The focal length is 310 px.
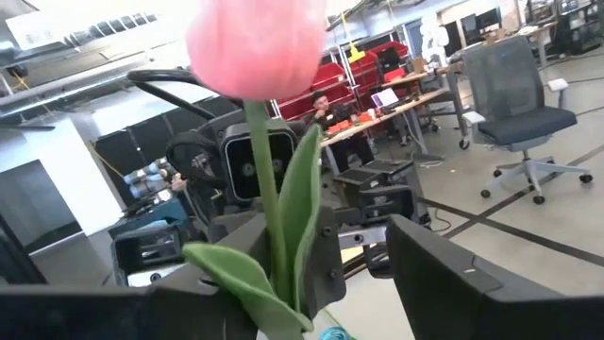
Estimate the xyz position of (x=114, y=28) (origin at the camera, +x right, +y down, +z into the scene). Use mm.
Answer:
(-2145, -1622, 3434)

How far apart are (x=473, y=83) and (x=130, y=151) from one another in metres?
4.187

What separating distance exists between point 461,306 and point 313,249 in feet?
0.335

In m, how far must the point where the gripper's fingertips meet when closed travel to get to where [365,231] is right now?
0.083

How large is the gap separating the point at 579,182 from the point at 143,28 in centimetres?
455.6

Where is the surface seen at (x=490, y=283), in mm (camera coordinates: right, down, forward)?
(38, 23, 61)

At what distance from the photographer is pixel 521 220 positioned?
6.693 ft

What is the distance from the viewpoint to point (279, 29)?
61 millimetres

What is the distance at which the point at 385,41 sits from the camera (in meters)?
4.916

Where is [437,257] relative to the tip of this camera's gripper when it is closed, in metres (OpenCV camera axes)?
(0.022, 0.002, -0.036)

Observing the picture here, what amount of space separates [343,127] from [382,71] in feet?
4.681

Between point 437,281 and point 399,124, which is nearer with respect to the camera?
point 437,281

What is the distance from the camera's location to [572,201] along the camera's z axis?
2.029 m

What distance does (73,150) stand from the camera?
4275 mm

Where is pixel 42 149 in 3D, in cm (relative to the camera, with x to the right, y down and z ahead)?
(-360.8, -30.6, 418.4)

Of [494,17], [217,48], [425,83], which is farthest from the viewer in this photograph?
[494,17]

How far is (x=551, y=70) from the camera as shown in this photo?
4.899 m

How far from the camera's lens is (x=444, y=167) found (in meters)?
3.361

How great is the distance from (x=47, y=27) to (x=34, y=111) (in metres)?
1.515

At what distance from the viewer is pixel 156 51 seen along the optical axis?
410.3cm

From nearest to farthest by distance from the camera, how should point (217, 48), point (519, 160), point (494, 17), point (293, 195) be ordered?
point (217, 48), point (293, 195), point (519, 160), point (494, 17)

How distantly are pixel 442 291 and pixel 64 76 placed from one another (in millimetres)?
5152

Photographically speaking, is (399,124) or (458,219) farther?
(399,124)

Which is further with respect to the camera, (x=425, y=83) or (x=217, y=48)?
(x=425, y=83)

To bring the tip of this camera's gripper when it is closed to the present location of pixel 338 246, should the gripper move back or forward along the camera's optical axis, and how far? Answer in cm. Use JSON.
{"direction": "forward", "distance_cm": 5.9}

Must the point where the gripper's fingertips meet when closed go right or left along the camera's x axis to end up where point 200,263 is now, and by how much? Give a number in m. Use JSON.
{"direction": "left", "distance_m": 0.032}

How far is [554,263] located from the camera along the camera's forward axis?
162.3 centimetres
